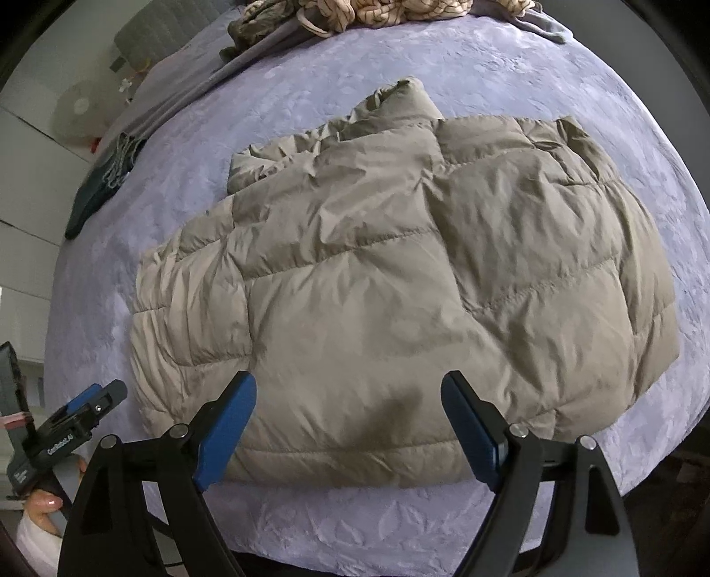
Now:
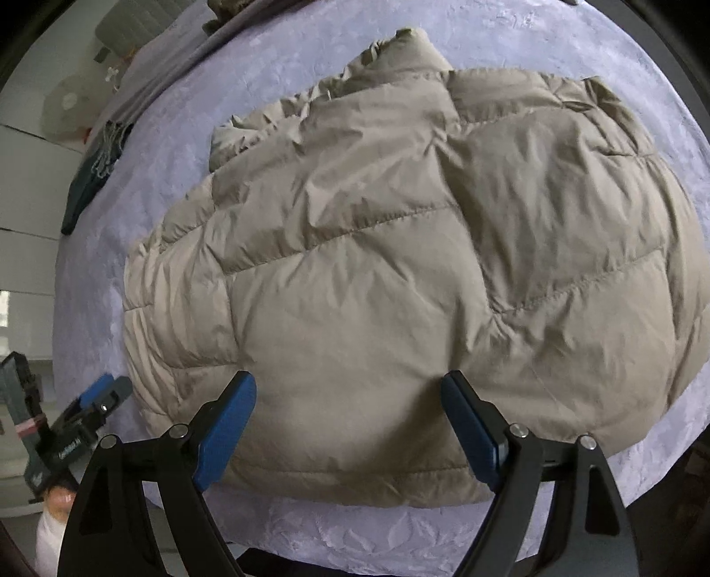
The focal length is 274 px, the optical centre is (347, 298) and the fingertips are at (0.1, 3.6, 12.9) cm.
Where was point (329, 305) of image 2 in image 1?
[333, 304]
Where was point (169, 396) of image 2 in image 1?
[174, 392]
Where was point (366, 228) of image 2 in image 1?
[365, 246]
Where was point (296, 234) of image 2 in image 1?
[309, 249]
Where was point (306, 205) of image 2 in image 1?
[319, 226]
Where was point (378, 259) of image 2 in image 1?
[374, 269]
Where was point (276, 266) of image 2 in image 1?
[291, 273]
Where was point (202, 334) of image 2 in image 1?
[218, 330]
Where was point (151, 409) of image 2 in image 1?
[152, 406]
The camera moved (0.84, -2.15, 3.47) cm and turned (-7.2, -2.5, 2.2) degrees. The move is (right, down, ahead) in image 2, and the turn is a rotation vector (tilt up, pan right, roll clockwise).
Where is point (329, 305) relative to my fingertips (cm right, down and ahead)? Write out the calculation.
Same point in image 1: (333, 304)
Lens distortion: small
Without the rotation = (333, 304) rotated by (7.2, 2.5, -2.2) degrees = (345, 270)
Shift in y = 270 − 305 = -35 px
Pixels from centre = 270 − 298 = -28 px
Depth = (focal length × move down − pixels from centre × move ahead) ÷ shift = (274 × (-2.15) − (-28) × 3.47) ÷ (-35) = (-589.1 − (-97.16)) ÷ (-35) = -491.94 ÷ (-35) = 14.1 cm
Right of the camera = (x − centre x) × depth ÷ focal length = (329 − 347) × 14.1 ÷ 274 = -0.9 cm
Down from the camera = (y − centre y) × depth ÷ focal length = (305 − 298) × 14.1 ÷ 274 = 0.4 cm
From the fingertips = (right, down, depth) − fingertips = (-0.9, 0.4, 14.1) − (0.1, 3.6, 12.9) = (-1.0, -3.2, 1.2) cm
If I closed now, would that point be between the fingertips? no
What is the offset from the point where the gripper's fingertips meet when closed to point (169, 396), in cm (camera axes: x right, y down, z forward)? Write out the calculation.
Same point in image 1: (174, 392)
Lens distortion: large, but it has little effect on this depth
Without the rotation = (174, 392) rotated by (7.2, 2.5, -2.2) degrees = (199, 359)
Shift in y = 359 − 396 = -37 px
Pixels from centre = 359 − 298 = 61 px
Depth = (focal length × move down − pixels from centre × move ahead) ÷ shift = (274 × (-2.15) − 61 × 3.47) ÷ (-37) = (-589.1 − 211.67) ÷ (-37) = -800.77 ÷ (-37) = 21.6 cm
Right of the camera ≈ -17.6 cm
Down from the camera ≈ 9.6 cm
From the fingertips = (right, down, depth) − fingertips = (-17.6, 9.6, 21.6) − (0.1, 3.6, 12.9) = (-17.7, 6.0, 8.7) cm
If I closed now, would that point be between the fingertips? no
